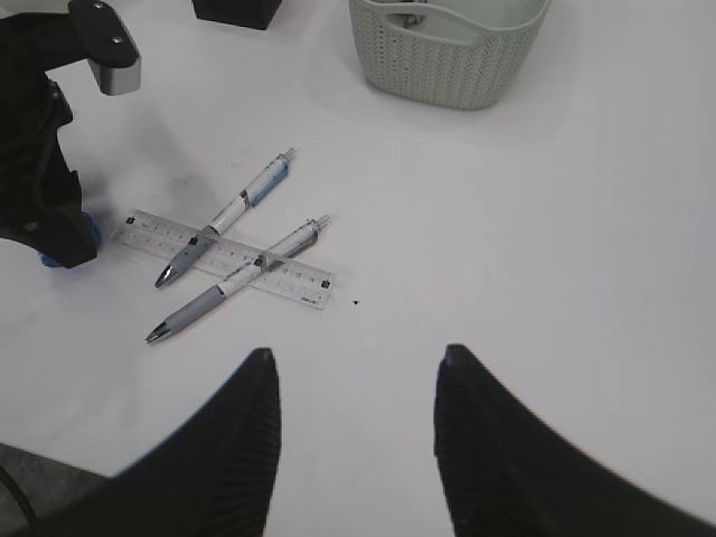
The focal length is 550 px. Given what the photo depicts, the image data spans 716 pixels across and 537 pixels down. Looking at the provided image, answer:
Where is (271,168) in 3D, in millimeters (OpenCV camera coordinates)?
(-69, -61, 427)

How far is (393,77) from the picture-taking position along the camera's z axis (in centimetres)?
45.7

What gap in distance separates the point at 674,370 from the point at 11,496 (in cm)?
41.1

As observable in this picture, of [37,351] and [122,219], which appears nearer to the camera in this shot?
[37,351]

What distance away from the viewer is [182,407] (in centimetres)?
33.9

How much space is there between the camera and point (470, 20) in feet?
1.251

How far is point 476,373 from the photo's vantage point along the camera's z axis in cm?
10.2

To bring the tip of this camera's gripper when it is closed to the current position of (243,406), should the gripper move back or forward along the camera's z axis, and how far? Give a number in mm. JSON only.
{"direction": "back", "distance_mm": 31}

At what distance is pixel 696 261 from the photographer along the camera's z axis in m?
0.394

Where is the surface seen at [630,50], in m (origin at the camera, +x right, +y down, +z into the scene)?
(0.249, -0.181, 0.511)

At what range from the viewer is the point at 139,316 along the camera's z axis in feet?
1.215

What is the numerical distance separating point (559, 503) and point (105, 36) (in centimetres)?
30.5

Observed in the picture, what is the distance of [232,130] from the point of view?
1.507 feet

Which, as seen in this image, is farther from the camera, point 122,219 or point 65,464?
point 122,219

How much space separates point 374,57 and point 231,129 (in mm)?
132

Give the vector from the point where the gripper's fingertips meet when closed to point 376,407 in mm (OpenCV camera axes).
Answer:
(11, 74, 218)

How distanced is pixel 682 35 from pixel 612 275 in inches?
11.37

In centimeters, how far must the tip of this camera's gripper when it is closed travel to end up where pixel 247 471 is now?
3.8

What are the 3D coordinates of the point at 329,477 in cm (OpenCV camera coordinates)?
(-1.8, 13.3, 31.9)

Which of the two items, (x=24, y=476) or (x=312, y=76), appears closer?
(x=24, y=476)

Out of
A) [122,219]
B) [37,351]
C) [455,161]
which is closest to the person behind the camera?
[37,351]

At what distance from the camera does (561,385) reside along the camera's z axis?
0.347m

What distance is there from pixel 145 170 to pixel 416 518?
1.046 feet

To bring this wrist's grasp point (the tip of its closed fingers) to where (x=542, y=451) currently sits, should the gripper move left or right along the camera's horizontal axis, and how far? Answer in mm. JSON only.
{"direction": "right", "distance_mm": 27}

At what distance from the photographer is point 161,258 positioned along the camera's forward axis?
1.279 ft

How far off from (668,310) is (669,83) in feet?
0.752

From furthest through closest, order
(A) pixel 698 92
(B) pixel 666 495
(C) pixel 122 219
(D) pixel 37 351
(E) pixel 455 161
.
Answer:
(A) pixel 698 92 > (E) pixel 455 161 > (C) pixel 122 219 > (D) pixel 37 351 > (B) pixel 666 495
